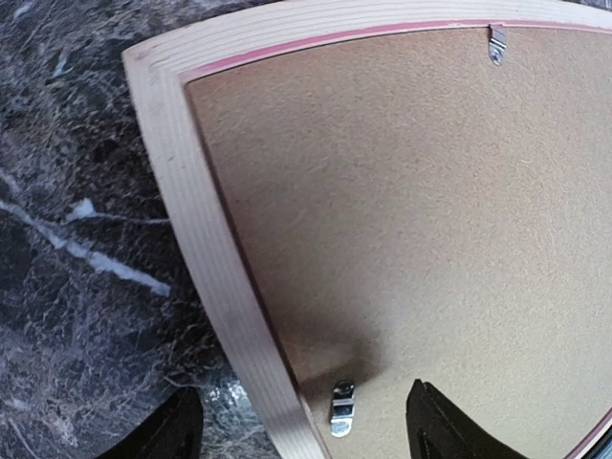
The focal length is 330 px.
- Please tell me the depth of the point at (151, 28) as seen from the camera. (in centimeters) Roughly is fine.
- About 9 centimeters
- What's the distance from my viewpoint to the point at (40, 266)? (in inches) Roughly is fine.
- About 4 inches
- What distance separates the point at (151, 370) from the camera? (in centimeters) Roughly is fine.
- About 11 centimeters
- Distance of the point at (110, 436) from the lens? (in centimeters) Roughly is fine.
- About 10 centimeters
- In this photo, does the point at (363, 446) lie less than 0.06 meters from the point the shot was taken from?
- No
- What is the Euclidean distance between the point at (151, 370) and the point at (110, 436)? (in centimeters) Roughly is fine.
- About 4 centimeters
